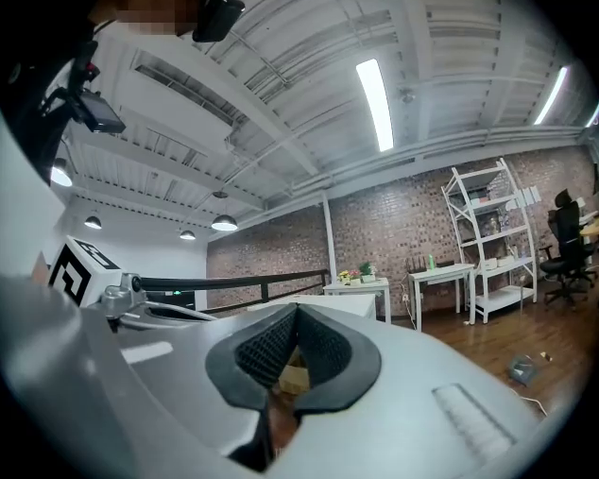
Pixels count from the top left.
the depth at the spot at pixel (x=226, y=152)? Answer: approx. 155.0 cm
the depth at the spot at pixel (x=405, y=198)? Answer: approx. 189.5 cm
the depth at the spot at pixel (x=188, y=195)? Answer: approx. 278.8 cm
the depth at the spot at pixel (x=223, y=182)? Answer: approx. 254.9 cm
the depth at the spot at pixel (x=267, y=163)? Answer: approx. 226.0 cm
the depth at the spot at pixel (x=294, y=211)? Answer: approx. 305.2 cm
